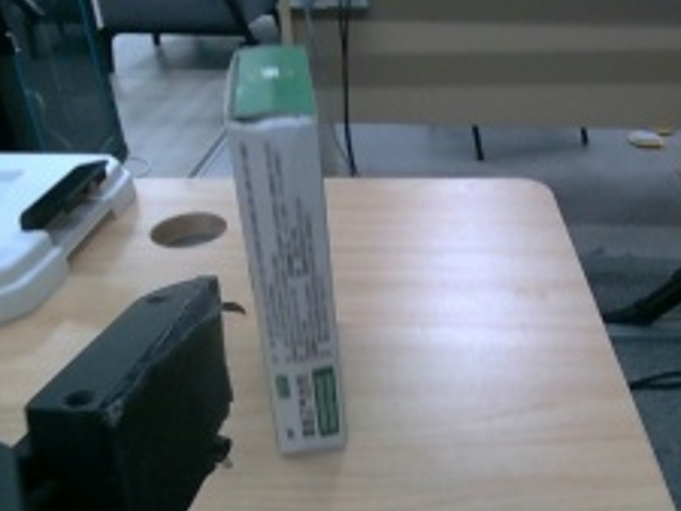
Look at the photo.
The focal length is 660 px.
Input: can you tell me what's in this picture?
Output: a tall, narrow white and green box stands on a light wooden table with a dark gripper part at the lower left, a white object at the left edge, and an office-like floor with cables behind.
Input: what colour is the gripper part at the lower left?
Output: it's black.
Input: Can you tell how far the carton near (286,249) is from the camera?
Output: about 0.22m
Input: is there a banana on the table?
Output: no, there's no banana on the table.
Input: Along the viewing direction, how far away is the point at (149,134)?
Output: about 2.49m
